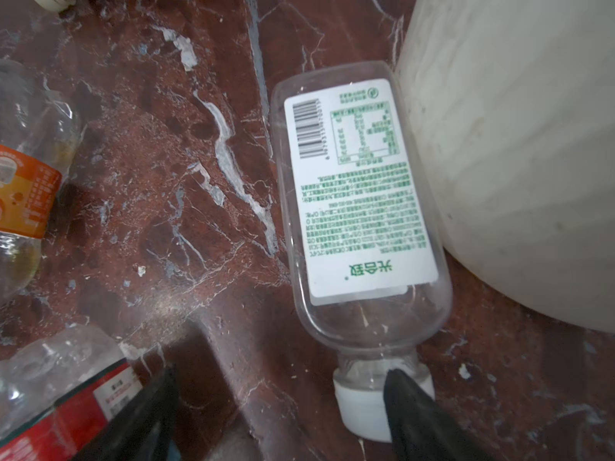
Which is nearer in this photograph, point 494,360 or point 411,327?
point 411,327

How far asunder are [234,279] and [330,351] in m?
0.066

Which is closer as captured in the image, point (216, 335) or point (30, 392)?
point (30, 392)

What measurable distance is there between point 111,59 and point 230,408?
0.818 feet

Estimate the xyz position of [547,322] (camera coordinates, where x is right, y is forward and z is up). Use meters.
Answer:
(0.122, 0.149, -0.045)

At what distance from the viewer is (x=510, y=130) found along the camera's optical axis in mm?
82

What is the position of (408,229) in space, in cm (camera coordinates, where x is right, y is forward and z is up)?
(4.3, 11.9, 0.0)

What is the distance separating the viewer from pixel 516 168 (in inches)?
3.43

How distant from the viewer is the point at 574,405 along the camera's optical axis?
5.54 inches

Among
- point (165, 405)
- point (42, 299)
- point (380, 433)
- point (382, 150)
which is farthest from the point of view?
point (42, 299)

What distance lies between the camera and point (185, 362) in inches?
5.56

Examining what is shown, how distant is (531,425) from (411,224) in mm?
112

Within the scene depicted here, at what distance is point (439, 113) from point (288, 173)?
6.5 cm

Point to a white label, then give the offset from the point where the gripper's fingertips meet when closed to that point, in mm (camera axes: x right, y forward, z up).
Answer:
(361, 192), offset (36, 30, 68)

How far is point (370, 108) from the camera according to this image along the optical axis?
130 millimetres

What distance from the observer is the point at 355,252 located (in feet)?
0.381

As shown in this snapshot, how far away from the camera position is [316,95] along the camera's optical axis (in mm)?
131

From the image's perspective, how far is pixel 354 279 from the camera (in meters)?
0.113
